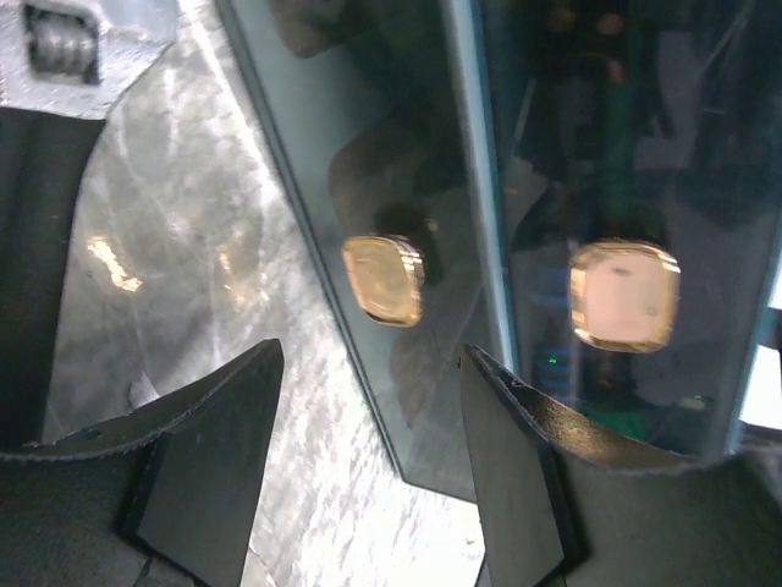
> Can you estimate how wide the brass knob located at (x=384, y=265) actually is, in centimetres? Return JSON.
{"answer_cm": 2.8}
